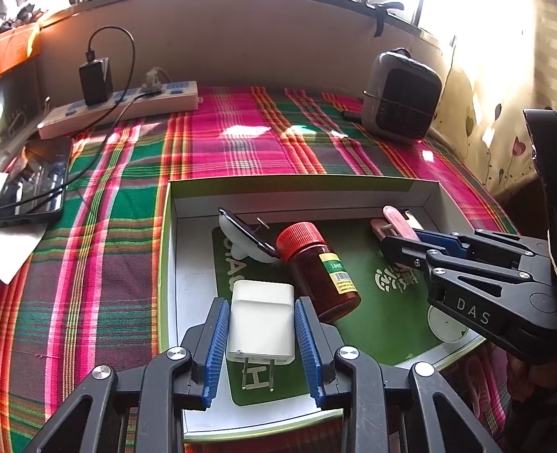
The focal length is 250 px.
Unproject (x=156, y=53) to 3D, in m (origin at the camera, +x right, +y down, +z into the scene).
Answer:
(-0.217, -0.328, 0.354)

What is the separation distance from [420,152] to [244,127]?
27.9cm

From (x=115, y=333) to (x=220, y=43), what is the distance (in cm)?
47.9

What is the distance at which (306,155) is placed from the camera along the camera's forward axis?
268 millimetres

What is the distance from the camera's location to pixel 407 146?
1.164 feet

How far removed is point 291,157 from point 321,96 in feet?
0.866

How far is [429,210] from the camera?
0.230 m

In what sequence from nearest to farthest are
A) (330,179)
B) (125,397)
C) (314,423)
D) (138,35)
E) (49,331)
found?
(125,397), (314,423), (49,331), (330,179), (138,35)

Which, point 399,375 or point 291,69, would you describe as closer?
point 399,375

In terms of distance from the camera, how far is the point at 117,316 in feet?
0.395

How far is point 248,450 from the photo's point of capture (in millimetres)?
87

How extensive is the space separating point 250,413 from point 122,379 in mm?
69

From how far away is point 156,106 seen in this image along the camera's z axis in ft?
0.950

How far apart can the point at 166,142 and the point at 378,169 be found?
0.792 feet

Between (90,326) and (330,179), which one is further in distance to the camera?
(330,179)

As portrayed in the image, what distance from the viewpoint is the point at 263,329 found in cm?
11.2

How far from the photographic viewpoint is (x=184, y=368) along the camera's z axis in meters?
0.068

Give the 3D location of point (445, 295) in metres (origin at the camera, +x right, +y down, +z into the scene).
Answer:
(0.090, 0.035, 0.111)

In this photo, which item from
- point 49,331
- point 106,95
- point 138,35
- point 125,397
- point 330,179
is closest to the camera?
point 125,397

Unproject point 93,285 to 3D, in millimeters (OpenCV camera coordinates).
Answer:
(-119, 37, 129)

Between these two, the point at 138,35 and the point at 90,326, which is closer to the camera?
the point at 90,326

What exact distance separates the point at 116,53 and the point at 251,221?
45.3 centimetres

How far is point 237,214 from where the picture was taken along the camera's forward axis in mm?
184
